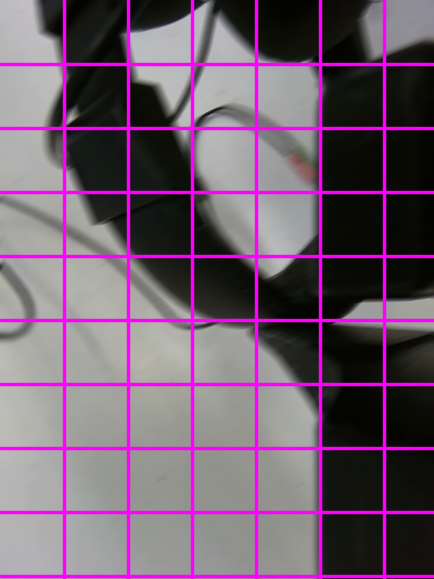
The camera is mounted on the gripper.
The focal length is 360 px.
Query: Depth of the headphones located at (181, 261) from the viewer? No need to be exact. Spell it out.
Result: Ten centimetres
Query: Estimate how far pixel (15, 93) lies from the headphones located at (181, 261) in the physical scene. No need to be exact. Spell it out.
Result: Thirty-four centimetres
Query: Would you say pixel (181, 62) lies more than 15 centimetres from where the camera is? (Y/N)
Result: Y
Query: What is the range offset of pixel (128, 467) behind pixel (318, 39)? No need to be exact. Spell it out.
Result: Eleven centimetres
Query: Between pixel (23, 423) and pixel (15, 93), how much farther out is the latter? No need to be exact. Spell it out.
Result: Five centimetres
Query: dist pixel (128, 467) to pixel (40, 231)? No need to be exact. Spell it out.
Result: Twenty-one centimetres
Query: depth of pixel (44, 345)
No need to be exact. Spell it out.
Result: Twenty-nine centimetres
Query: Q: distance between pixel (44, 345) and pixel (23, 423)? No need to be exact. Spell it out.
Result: Six centimetres
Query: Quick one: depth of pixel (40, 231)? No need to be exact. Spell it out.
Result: Thirty centimetres
